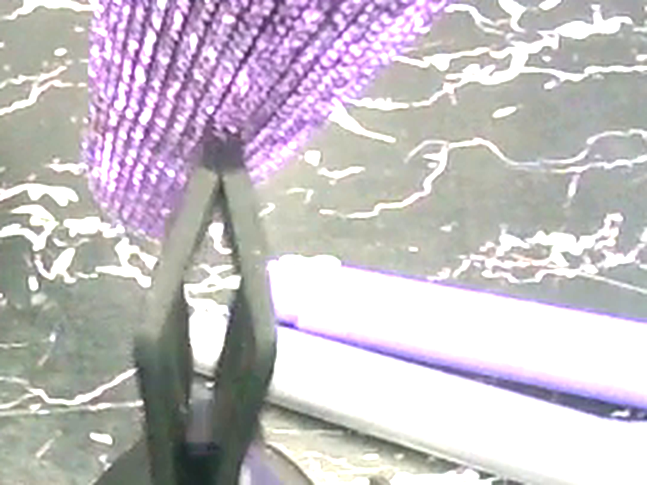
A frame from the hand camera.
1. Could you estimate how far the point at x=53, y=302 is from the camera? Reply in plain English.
The depth is 406 mm.
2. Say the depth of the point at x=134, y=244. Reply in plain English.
I'd estimate 422 mm.
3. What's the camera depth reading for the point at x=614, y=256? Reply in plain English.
Maybe 450 mm.
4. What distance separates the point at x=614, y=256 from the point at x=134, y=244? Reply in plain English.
218 mm
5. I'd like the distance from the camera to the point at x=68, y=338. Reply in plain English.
I'd estimate 400 mm.
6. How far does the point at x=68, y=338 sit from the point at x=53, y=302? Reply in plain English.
Straight line: 18 mm.
